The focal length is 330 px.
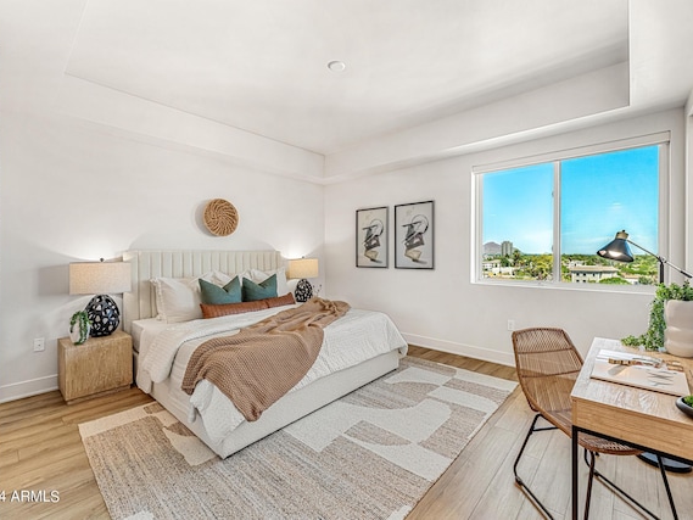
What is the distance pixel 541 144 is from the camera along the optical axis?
11.0 feet

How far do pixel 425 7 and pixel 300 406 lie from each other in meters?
2.82

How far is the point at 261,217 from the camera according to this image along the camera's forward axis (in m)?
4.66

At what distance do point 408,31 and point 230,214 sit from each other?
290 centimetres

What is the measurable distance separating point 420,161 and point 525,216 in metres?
1.41

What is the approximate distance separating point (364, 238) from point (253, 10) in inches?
126

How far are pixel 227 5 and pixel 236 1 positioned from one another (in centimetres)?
8

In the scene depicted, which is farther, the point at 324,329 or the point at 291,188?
the point at 291,188

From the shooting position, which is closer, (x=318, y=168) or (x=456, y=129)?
(x=456, y=129)

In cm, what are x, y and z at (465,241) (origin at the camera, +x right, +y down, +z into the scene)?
(143, -22, 390)

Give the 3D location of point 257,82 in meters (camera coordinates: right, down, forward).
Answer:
(-0.78, -1.57, 2.98)

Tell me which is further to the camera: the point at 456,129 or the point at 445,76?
the point at 456,129

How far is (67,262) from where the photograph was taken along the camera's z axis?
319 cm

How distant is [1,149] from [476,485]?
430 cm

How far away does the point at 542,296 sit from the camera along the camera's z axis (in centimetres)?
334

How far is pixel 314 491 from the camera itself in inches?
70.3

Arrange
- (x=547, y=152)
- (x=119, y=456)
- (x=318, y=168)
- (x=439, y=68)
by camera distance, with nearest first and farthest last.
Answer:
(x=119, y=456)
(x=439, y=68)
(x=547, y=152)
(x=318, y=168)

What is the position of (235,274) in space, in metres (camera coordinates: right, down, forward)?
(-1.36, 0.18, 4.20)

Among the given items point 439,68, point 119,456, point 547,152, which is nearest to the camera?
point 119,456

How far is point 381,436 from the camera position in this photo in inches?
89.1

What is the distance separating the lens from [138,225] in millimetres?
3613

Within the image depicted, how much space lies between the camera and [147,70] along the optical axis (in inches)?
111

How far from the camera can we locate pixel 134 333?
129 inches
